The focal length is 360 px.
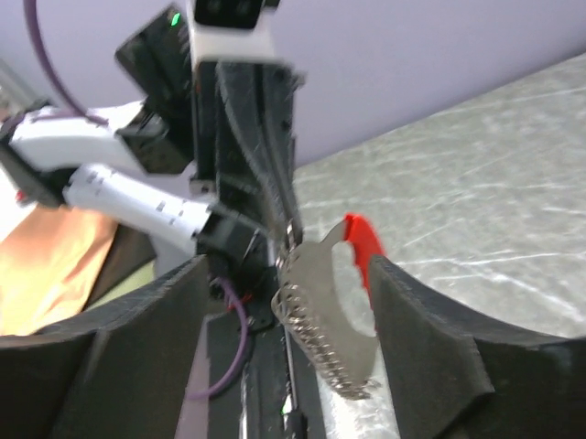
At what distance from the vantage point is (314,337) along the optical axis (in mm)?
224

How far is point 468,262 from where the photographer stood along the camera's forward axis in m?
0.489

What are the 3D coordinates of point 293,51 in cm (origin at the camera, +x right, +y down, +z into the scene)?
(-1.1, -30.2, 65.1)

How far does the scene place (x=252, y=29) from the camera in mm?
242

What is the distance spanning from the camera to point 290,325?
218 millimetres

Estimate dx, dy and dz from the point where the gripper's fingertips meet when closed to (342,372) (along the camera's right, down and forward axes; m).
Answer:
(0.035, 0.088, 0.096)

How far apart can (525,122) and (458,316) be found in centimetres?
67.7

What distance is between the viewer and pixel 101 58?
0.632 m

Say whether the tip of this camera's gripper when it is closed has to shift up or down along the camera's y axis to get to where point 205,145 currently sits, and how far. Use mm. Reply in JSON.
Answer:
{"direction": "up", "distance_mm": 70}

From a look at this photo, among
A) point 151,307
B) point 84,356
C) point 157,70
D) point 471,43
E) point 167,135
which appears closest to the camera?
point 84,356

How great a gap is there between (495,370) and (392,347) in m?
0.060

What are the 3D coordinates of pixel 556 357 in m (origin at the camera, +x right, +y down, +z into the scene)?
(0.030, 0.017, 0.042)

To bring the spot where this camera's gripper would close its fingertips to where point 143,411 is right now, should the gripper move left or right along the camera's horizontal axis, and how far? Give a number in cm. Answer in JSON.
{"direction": "left", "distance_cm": 3.2}

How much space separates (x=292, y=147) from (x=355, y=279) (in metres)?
0.344

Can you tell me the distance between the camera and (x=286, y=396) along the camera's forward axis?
460 millimetres

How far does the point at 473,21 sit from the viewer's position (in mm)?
660

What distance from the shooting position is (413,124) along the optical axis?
0.733 metres

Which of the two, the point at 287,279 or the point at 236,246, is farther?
the point at 236,246

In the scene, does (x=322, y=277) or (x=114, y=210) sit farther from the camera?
(x=114, y=210)

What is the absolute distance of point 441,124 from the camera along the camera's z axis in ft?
2.302

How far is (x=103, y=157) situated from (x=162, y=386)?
365 mm

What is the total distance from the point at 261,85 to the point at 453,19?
59.1cm

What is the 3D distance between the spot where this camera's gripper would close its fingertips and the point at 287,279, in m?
0.057

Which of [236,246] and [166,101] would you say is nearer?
[166,101]

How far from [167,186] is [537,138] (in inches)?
28.68

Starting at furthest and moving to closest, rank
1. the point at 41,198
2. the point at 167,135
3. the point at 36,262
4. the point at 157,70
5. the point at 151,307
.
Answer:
the point at 36,262, the point at 41,198, the point at 167,135, the point at 157,70, the point at 151,307

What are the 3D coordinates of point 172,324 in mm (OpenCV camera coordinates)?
(-37, 31, 105)
